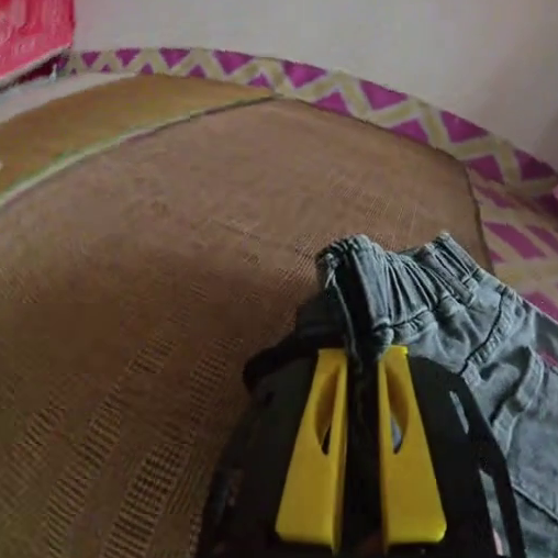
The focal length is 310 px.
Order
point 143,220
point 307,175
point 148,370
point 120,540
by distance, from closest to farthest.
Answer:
1. point 120,540
2. point 148,370
3. point 143,220
4. point 307,175

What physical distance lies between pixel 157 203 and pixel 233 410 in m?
0.406

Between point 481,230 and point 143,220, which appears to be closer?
point 143,220

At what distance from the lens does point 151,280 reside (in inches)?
15.63

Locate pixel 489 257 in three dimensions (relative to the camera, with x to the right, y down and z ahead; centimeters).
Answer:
(47.3, -6.9, 60.8)

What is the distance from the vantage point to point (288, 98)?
5.025 ft

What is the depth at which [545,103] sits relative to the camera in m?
1.071

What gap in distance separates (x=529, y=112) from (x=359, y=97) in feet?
2.880

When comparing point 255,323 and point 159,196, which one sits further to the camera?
point 159,196

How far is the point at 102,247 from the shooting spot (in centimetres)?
43.8

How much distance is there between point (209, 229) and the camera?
499mm

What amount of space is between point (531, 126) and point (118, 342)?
1863 millimetres

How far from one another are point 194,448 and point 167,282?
21.8 cm

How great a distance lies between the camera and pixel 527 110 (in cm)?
113.8

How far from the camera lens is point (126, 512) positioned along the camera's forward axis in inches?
7.28

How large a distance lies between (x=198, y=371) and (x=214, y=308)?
90mm

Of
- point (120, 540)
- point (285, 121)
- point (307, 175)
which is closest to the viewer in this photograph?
point (120, 540)

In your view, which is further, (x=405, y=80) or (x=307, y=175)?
(x=405, y=80)

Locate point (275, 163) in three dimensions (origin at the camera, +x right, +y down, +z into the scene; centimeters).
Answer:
(-1.9, -28.2, 75.6)

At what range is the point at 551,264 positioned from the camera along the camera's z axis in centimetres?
70.2

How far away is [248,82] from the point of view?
1636 mm

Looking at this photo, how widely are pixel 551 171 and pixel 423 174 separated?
0.987 meters

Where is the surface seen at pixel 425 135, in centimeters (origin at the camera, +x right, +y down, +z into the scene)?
(70.5, -78.3, 143.9)
